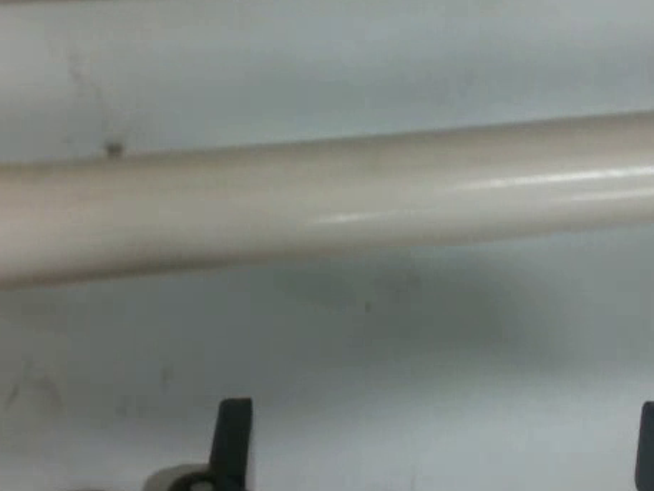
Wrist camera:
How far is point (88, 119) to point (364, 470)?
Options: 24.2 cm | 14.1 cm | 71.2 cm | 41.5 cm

14.1 cm

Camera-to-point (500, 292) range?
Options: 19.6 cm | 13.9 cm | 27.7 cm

27.7 cm

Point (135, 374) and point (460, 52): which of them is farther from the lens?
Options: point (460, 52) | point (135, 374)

point (460, 52)

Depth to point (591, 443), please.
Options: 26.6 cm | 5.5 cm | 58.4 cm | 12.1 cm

26.6 cm

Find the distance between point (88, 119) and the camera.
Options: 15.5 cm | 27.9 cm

27.9 cm

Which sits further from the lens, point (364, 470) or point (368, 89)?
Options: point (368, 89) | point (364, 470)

point (368, 89)

